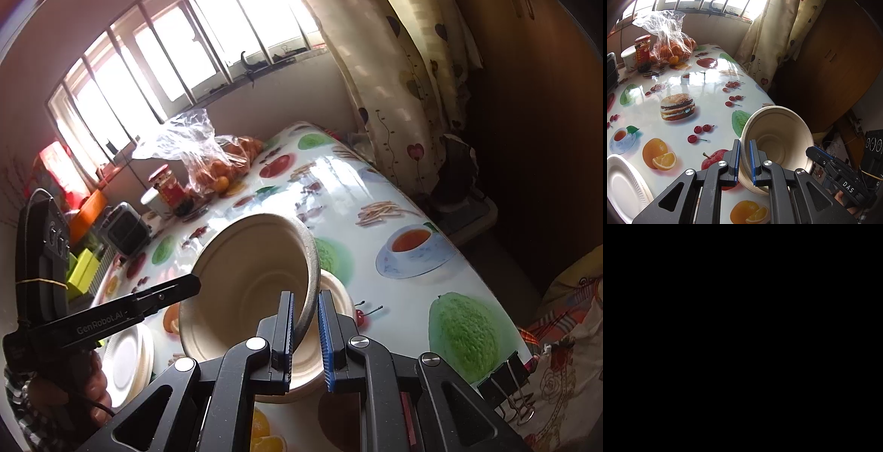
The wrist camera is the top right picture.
Prompt: Report the point-to-point distance between the curtain at (762,43) and the beige paper bowl at (778,138). Answer in cm. Answer in a sentence.
Response: The vector from the curtain at (762,43) to the beige paper bowl at (778,138) has a length of 48.5 cm.

Prompt: How far does the curtain at (762,43) lie from the point of view of this shot? Answer in cm. Answer in a sentence.
Response: In this image, the depth of the curtain at (762,43) is roughly 44.1 cm.

Prompt: Can you see whether the fruit-print table at (703,82) or the beige paper bowl at (778,138) is farther from the camera? Answer in a sentence.
Response: Comparing how far the fruit-print table at (703,82) and the beige paper bowl at (778,138) are from the camera, the farther is the fruit-print table.

Prompt: What's the length of the vector from the fruit-print table at (703,82) to point (677,63)? Answer in cm. Answer in a sentence.
Response: As the crow flies, the fruit-print table at (703,82) to point (677,63) is 16.1 cm.

Prompt: At what distance from the camera does point (677,63) appear? Answer in cm. Answer in a sentence.
Response: The camera is separated from point (677,63) by 31.3 cm.

Prompt: So how far away from us is point (674,172) in this picture? Answer in cm. Answer in a sentence.
Response: Point (674,172) appears at a camera distance of 14.4 cm.

Prompt: Estimate how far from the lens point (776,135) is. Answer in cm. Answer in a sentence.
Response: In this image, the depth of point (776,135) is roughly 18.2 cm.

